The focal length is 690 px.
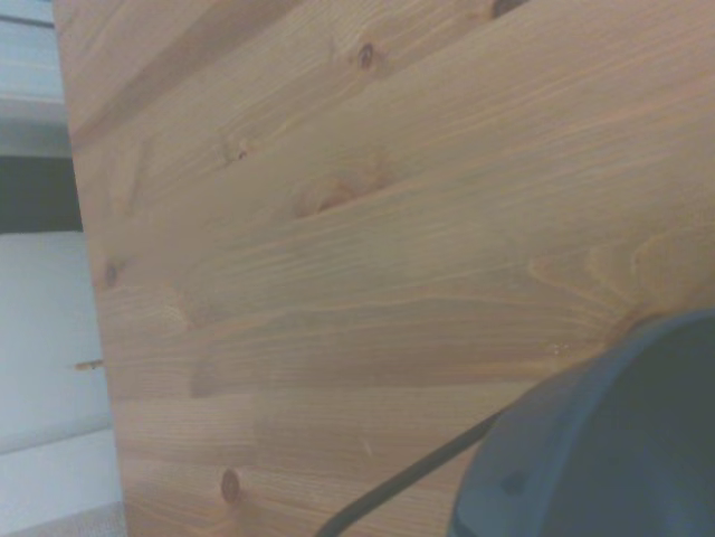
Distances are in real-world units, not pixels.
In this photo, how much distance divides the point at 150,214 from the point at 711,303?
1.294 feet

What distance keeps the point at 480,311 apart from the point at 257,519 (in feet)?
0.757

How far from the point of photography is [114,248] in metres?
0.559

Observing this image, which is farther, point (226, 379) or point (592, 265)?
point (226, 379)

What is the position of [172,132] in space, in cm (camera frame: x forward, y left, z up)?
(46.9, 12.4, 9.5)

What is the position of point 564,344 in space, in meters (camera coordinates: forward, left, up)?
(0.255, -0.077, -0.027)

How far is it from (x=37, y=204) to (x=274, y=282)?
5.318 feet

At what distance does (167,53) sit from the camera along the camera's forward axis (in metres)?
0.464

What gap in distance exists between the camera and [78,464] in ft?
6.601

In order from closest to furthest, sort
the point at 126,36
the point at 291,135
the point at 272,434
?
the point at 291,135 < the point at 272,434 < the point at 126,36

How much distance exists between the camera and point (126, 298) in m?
0.551

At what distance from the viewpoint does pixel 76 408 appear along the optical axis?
2.002m

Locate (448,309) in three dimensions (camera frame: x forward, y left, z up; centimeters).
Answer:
(29.6, -4.0, -1.6)

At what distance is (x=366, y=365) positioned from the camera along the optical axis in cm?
33.9

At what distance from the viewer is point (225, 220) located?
1.403 feet

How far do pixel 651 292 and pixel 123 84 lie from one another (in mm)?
425

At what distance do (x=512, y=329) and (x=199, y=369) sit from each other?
0.264 metres

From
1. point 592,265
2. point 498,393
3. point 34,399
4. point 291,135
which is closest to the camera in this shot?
point 592,265

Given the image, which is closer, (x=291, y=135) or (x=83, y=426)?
(x=291, y=135)

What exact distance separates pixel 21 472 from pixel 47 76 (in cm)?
105.5

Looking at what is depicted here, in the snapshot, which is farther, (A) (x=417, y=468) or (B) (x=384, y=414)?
(B) (x=384, y=414)

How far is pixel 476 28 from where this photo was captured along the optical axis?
272 mm

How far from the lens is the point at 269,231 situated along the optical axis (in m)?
0.392
